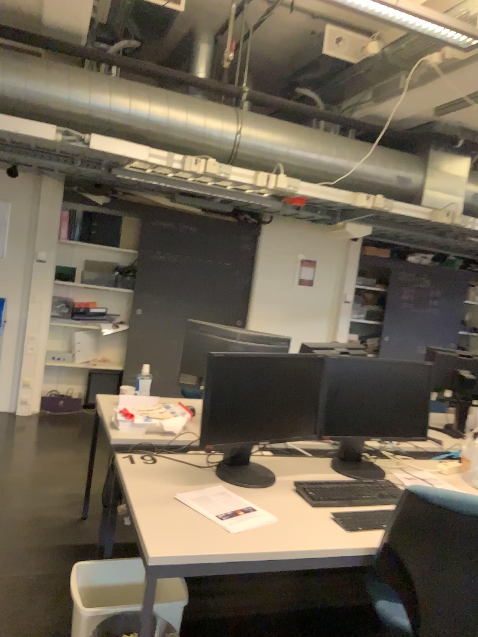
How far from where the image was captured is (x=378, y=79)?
3695 mm

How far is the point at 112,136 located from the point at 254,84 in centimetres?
172

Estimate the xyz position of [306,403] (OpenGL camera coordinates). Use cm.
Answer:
(27, -35, -219)

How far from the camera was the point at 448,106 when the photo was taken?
355 cm

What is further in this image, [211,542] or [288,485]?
[288,485]

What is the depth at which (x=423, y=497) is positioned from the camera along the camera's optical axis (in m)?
1.50

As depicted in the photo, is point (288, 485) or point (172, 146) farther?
point (172, 146)

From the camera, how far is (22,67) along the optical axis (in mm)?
3184

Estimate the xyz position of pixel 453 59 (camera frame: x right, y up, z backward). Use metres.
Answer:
(1.21, 1.46, -3.04)

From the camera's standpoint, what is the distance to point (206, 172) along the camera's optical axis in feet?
11.1

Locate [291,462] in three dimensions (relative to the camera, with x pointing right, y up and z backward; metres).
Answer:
(0.23, -0.64, -2.36)

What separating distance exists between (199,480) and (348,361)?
2.63 feet

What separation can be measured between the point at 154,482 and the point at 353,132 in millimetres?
3249

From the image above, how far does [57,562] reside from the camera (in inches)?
103

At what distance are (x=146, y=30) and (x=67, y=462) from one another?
336 centimetres

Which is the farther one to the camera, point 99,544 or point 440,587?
point 99,544

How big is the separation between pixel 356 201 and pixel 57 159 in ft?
6.69

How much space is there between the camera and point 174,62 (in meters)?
4.26

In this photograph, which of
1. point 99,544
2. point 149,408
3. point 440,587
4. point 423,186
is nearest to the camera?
point 440,587

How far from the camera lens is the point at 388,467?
2.49 meters

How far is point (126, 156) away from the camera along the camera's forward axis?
3.18m

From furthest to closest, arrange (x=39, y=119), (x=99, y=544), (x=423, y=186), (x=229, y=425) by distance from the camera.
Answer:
(x=423, y=186) → (x=39, y=119) → (x=99, y=544) → (x=229, y=425)

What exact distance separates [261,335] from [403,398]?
28.4 inches
